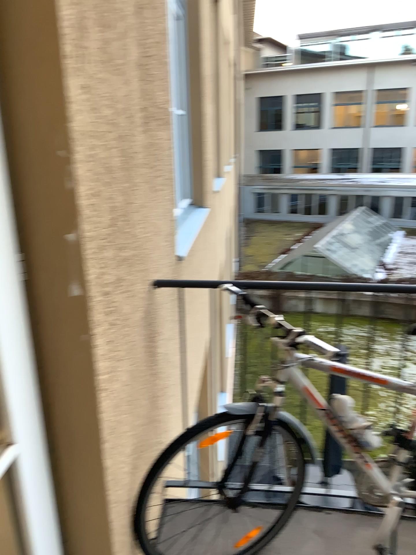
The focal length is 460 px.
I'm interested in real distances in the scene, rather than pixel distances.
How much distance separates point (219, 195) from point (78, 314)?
3516 mm

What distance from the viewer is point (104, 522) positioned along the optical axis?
51.7 inches

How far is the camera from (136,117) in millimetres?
1551

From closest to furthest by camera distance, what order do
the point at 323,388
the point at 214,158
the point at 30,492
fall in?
the point at 30,492 < the point at 323,388 < the point at 214,158

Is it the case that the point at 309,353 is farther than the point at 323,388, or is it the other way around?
the point at 323,388

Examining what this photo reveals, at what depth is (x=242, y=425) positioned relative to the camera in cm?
160

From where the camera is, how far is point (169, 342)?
7.27 feet

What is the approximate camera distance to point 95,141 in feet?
3.80

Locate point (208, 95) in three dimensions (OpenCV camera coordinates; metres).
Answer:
(0.01, -1.62, 4.22)

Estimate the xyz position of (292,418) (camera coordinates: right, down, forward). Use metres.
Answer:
(0.32, 0.55, 1.71)

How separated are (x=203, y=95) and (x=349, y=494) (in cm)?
341

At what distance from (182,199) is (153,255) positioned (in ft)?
6.65

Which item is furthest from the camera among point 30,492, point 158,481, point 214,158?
point 214,158

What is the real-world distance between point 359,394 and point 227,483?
654 mm

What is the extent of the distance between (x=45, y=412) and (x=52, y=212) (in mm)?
534

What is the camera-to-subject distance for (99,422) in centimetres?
123

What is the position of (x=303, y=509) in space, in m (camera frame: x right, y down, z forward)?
(0.42, 1.04, 2.00)

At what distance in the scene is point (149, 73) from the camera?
1714mm

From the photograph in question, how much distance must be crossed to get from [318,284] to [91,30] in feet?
3.93

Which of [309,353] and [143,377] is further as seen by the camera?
[143,377]

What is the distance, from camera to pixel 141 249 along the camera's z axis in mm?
1647

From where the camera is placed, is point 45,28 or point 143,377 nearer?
point 45,28

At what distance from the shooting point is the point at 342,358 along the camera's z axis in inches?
62.6
